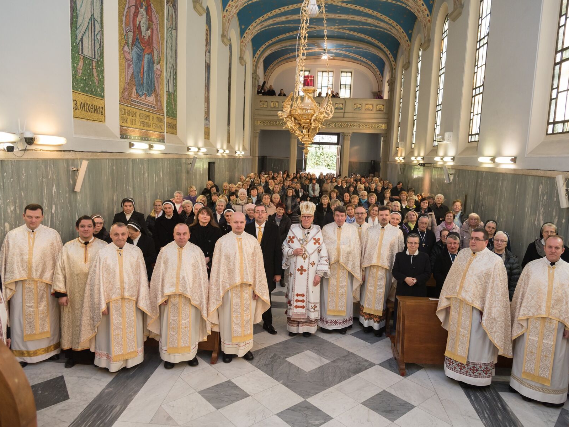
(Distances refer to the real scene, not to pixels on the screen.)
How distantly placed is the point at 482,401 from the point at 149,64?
30.1 ft

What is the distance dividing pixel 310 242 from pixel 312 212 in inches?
17.0

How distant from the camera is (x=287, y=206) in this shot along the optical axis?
1024 cm

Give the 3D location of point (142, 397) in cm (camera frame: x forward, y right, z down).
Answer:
(422, -144, 187)

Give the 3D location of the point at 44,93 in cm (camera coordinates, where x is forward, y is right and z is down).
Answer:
(580, -334, -167)

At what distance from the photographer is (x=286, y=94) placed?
28959mm

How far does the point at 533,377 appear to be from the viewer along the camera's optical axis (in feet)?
14.0

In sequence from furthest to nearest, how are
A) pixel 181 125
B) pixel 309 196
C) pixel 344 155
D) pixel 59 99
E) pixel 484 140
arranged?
1. pixel 344 155
2. pixel 309 196
3. pixel 181 125
4. pixel 484 140
5. pixel 59 99

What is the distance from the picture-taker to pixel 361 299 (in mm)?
6279

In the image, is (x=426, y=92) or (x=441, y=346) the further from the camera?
(x=426, y=92)

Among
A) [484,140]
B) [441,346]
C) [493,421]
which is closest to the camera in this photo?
[493,421]

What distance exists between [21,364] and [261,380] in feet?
9.46

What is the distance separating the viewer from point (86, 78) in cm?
703

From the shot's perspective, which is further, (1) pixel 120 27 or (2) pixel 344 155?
(2) pixel 344 155

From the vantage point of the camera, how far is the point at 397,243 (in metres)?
5.99

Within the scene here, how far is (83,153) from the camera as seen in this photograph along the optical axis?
678cm

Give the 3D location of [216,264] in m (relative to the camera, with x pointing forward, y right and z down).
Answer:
(4.91, -0.81, 0.61)

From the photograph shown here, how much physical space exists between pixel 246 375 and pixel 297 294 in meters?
1.41

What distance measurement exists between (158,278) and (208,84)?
450 inches

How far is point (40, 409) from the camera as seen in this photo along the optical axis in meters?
3.98

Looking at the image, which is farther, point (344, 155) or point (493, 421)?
point (344, 155)

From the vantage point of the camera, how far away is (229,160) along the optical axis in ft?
61.6

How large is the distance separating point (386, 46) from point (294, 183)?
14.1 meters
